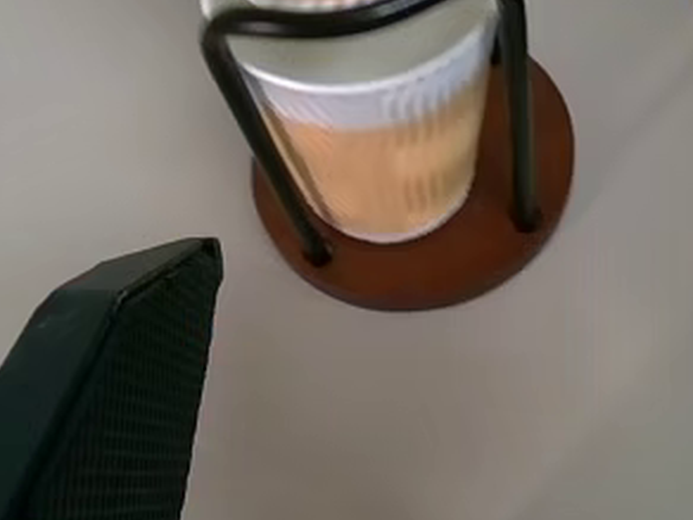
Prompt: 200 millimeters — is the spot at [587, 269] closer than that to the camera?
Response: No

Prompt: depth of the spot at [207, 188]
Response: 309 millimeters

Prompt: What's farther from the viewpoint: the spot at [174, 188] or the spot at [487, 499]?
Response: The spot at [174, 188]

